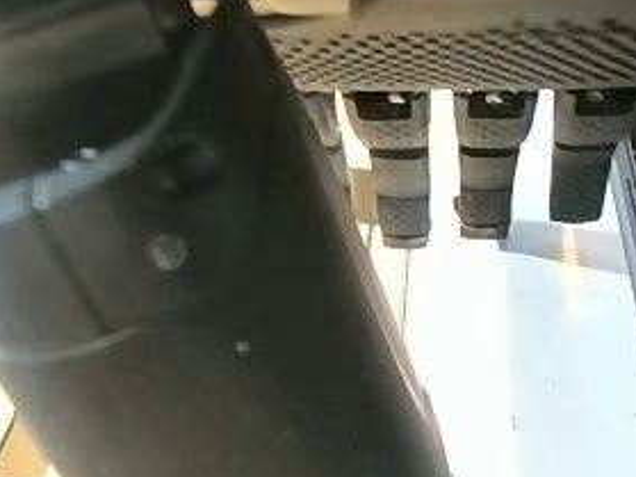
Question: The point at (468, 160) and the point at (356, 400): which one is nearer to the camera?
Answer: the point at (356, 400)

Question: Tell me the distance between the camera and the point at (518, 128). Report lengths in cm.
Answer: 15.0 cm

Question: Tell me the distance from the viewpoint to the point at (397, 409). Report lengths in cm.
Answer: 6.3 cm

